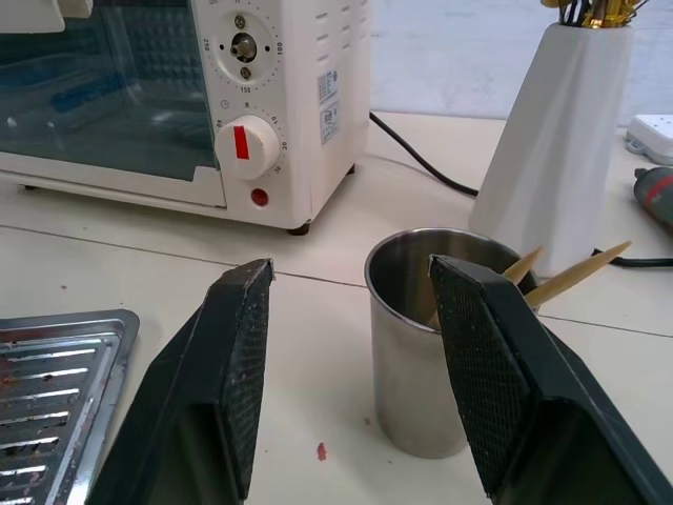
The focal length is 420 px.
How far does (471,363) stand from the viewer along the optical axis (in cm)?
7.7

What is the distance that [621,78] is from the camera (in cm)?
23.5

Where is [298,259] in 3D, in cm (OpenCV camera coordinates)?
(-2.4, 0.6, 32.1)

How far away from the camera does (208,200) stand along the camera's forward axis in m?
0.315

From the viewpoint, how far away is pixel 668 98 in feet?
1.772

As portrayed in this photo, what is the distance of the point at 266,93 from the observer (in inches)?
10.22

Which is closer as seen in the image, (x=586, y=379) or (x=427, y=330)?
(x=586, y=379)

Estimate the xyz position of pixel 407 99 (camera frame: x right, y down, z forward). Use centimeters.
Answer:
(11.4, -22.3, 60.3)

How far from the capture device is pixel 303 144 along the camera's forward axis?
28.0 centimetres

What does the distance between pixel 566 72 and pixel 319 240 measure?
20.2 cm

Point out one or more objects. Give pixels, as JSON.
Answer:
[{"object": "smooth tapered steel cup", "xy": [431, 348]}]

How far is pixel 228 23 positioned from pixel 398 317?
8.13 inches

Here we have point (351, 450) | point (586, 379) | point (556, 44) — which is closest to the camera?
point (586, 379)

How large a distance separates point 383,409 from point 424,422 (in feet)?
0.074

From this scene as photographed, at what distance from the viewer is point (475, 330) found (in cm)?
7.5

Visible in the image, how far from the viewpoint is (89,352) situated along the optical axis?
231mm

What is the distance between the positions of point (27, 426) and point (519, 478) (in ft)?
0.733
